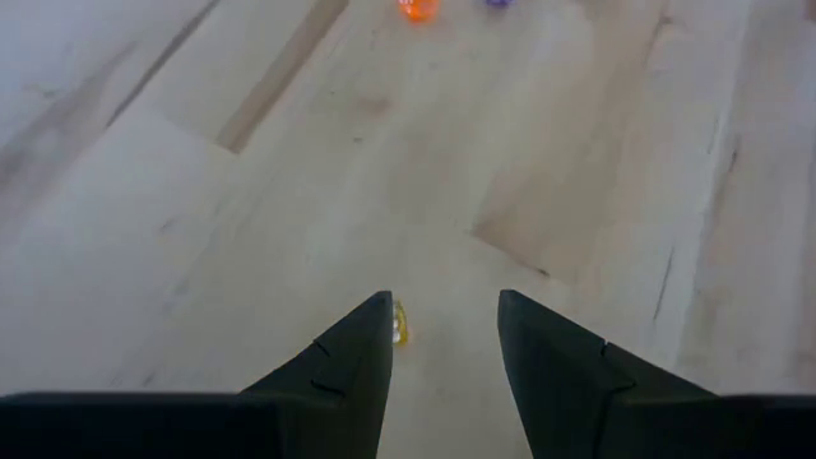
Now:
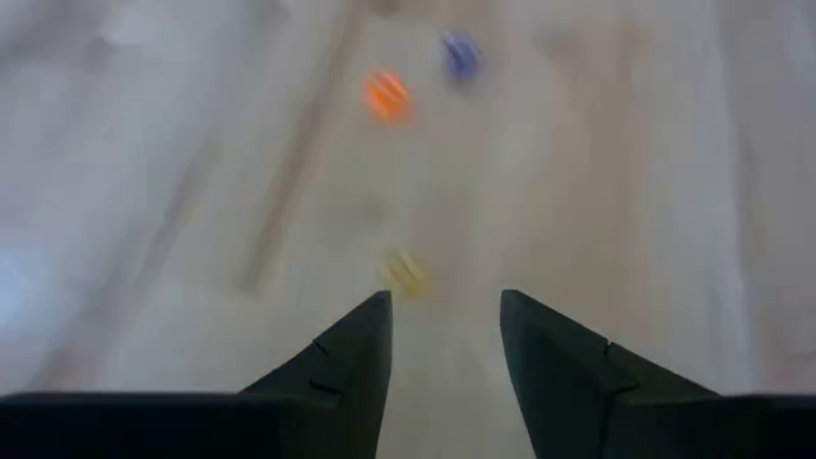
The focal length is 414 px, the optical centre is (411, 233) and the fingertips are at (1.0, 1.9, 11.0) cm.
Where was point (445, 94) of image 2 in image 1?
[476, 16]
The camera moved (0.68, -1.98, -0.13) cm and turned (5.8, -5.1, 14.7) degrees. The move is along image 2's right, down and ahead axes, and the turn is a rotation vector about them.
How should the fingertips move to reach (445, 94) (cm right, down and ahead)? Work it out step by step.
In image 1: (476, 16)
Lens distortion: small
Without the rotation = (476, 16) rotated by (-5.8, 5.1, -14.7) degrees = (460, 51)
Parallax in y = 51 − 94 = -43 px
Pixels from centre = 51 − 233 = -182 px
Depth = (focal length × move down − pixels from centre × move ahead) ÷ parallax = (414 × (-1.98) − (-182) × (-0.13)) ÷ (-43) = (-819.72 − 23.66) ÷ (-43) = -843.38 ÷ (-43) = 19.6 cm
Right of the camera = (x − centre x) × depth ÷ focal length = (445 − 411) × 19.6 ÷ 414 = 1.6 cm
Down from the camera = (y − centre y) × depth ÷ focal length = (94 − 233) × 19.6 ÷ 414 = -6.6 cm
From the fingertips = (right, down, depth) − fingertips = (1.6, -6.6, 19.6) − (1.0, 1.9, 11.0) = (0.6, -8.5, 8.6) cm
Would closing now pinch that exact spot? no
